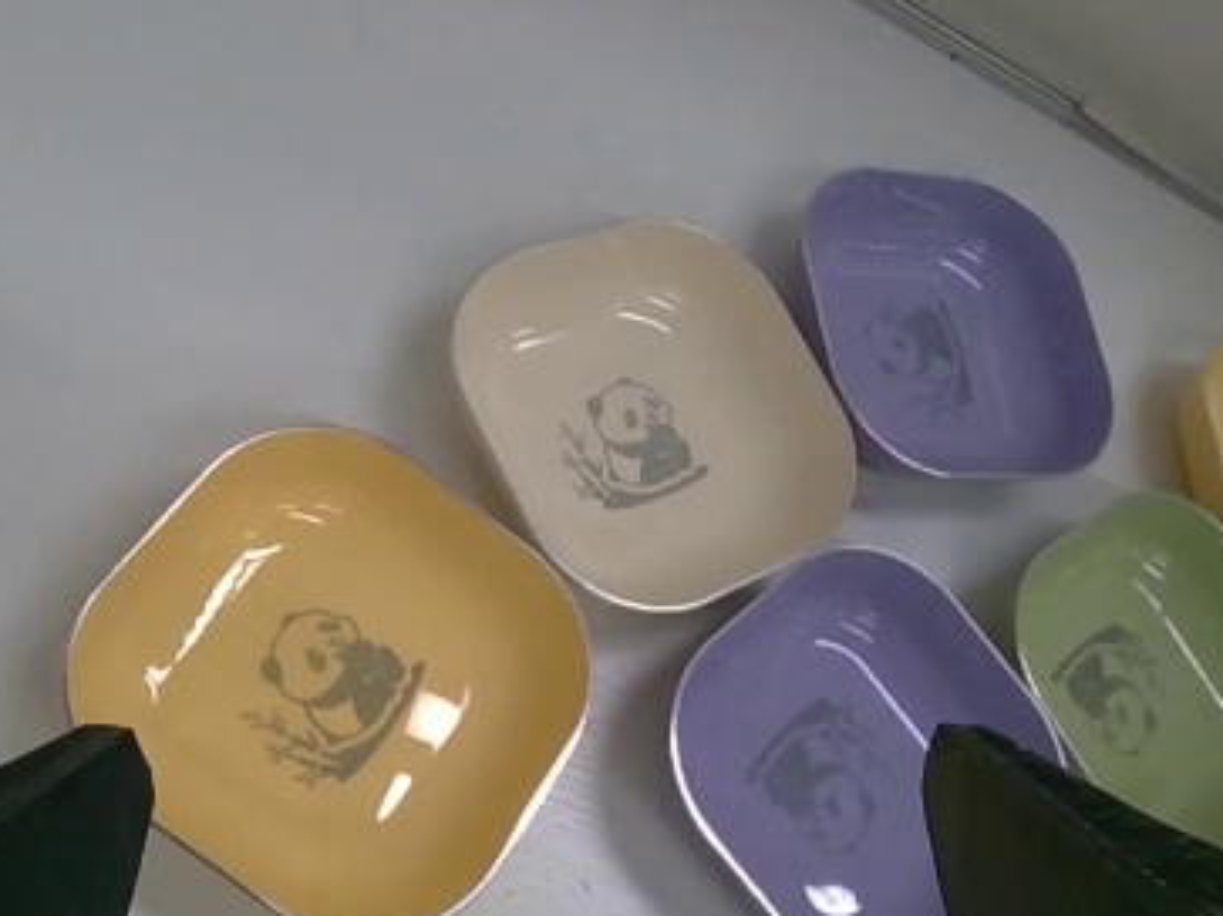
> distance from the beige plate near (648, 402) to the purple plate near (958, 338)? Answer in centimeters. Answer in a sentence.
The distance separating the beige plate near (648, 402) and the purple plate near (958, 338) is roughly 16.3 centimetres.
